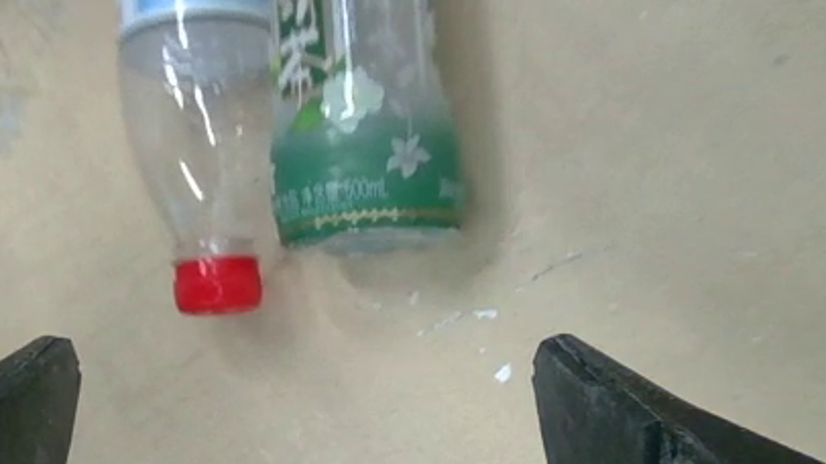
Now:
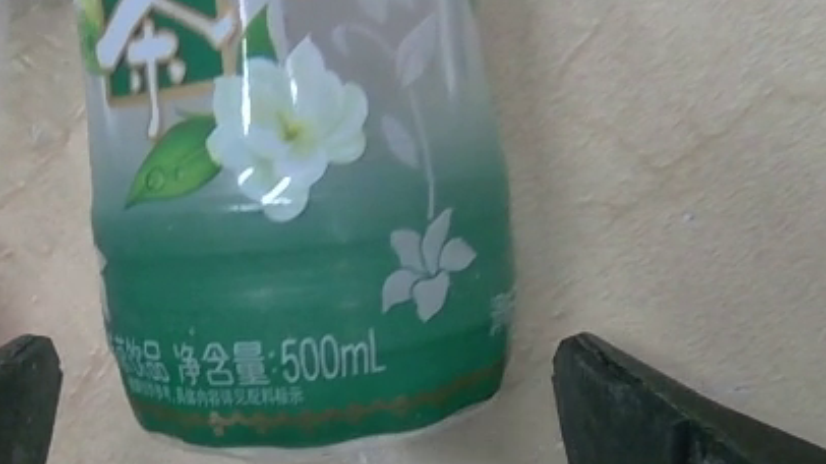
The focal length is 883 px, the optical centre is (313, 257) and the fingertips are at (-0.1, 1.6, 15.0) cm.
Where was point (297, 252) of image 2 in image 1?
[352, 146]
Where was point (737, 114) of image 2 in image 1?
[591, 109]
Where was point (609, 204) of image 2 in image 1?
[527, 164]
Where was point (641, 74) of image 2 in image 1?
[543, 94]
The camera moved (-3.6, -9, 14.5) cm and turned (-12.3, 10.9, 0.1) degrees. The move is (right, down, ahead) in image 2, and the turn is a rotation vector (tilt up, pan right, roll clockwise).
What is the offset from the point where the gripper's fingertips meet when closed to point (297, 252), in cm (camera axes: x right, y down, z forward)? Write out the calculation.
Same point in image 1: (352, 146)
Lens distortion: small
Corrected for the turn = (352, 146) rotated by (12.3, -10.9, -0.1) degrees = (180, -58)
Parallax in y = -58 − 252 = -310 px
Pixels from centre = -58 − 257 = -315 px
Depth = (focal length × move down − pixels from centre × move ahead) ÷ parallax = (883 × (-9) − (-315) × 14.5) ÷ (-310) = (-7947 − (-4567.5)) ÷ (-310) = -3379.5 ÷ (-310) = 10.9 cm
Right of the camera = (x − centre x) × depth ÷ focal length = (297 − 313) × 10.9 ÷ 883 = -0.2 cm
Down from the camera = (y − centre y) × depth ÷ focal length = (252 − 257) × 10.9 ÷ 883 = -0.1 cm
Offset = (right, down, depth) − fingertips = (-0.2, -0.1, 10.9) − (-0.1, 1.6, 15.0) = (-0.1, -1.7, -4.1) cm
Between the fingers? no
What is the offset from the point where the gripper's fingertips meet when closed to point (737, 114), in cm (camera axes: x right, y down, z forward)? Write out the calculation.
Same point in image 1: (591, 109)
Lens distortion: small
Corrected for the turn = (591, 109) rotated by (12.3, -10.9, -0.1) degrees = (425, -87)
Parallax in x = 425 − 737 = -312 px
Pixels from centre = 425 − 313 = 112 px
Depth = (focal length × move right − pixels from centre × move ahead) ÷ parallax = (883 × (-3.6) − 112 × 14.5) ÷ (-312) = (-3178.8 − 1624) ÷ (-312) = -4802.8 ÷ (-312) = 15.4 cm
Right of the camera = (x − centre x) × depth ÷ focal length = (737 − 313) × 15.4 ÷ 883 = 7.4 cm
Down from the camera = (y − centre y) × depth ÷ focal length = (114 − 257) × 15.4 ÷ 883 = -2.5 cm
Offset = (right, down, depth) − fingertips = (7.4, -2.5, 15.4) − (-0.1, 1.6, 15.0) = (7.5, -4.1, 0.4) cm
Between the fingers? no
